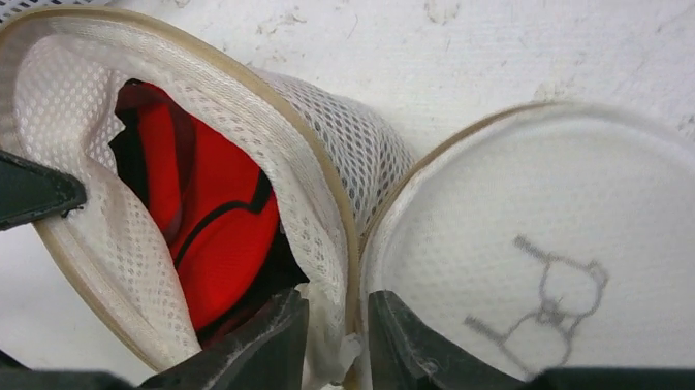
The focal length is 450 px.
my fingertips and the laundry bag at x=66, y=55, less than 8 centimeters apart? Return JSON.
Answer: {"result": false}
